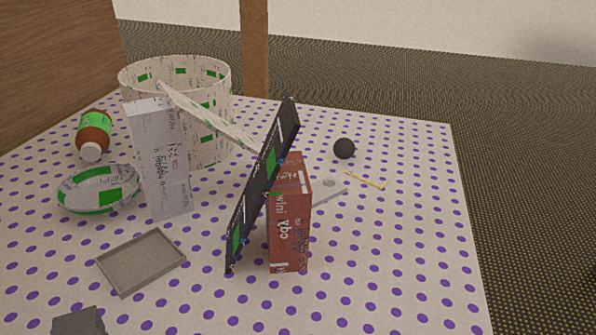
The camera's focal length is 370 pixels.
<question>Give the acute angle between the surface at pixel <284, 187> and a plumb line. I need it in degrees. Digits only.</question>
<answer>90</answer>
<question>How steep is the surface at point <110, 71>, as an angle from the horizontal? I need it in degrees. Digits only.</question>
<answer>90</answer>
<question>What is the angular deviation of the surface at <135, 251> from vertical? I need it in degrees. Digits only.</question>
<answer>90</answer>
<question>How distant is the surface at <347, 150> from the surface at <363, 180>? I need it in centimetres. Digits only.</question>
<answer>6</answer>
